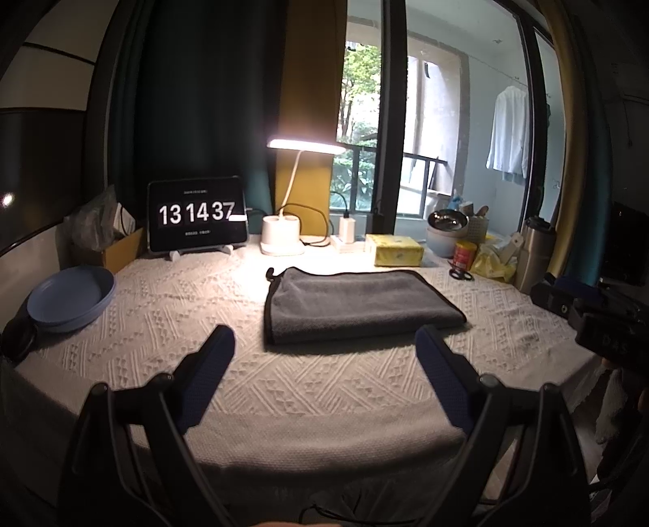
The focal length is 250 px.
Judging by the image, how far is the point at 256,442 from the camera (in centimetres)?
16.6

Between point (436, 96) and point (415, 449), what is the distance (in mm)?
3111

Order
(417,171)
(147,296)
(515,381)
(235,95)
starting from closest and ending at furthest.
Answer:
(515,381), (147,296), (235,95), (417,171)

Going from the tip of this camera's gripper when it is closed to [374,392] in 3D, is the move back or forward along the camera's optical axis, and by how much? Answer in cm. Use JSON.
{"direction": "forward", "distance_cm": 10.3}

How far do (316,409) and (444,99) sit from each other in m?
2.971

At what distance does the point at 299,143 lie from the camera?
42.0cm

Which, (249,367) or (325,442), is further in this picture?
(249,367)

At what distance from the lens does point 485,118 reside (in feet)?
5.705

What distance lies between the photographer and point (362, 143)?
218.7 cm

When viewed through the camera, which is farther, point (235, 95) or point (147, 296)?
point (235, 95)

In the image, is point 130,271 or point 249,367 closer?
point 249,367

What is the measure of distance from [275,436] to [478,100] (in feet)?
9.362

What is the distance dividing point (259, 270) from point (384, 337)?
0.928ft

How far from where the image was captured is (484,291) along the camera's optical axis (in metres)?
0.448

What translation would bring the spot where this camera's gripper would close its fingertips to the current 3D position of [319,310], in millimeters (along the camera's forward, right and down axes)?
(227, -4, 35)

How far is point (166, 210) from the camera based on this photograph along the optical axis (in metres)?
0.495

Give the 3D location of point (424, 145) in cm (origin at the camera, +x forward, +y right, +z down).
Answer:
(255.5, 120.5, -139.8)

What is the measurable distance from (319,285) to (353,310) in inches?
3.33

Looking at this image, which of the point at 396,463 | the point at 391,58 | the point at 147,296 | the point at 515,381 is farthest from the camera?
the point at 391,58

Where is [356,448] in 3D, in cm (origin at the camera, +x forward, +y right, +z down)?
(16.8, 2.9, 15.9)

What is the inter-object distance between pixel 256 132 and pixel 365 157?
189.3 cm

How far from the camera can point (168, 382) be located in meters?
0.065

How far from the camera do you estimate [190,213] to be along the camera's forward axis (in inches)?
20.70

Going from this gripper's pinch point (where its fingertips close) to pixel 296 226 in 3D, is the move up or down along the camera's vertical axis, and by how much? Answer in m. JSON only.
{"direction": "up", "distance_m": 0.125}

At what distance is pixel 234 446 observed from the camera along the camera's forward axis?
6.25 inches

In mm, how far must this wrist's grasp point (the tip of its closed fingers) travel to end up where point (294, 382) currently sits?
148

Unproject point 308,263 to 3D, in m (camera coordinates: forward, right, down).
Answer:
(0.543, -0.032, 0.003)
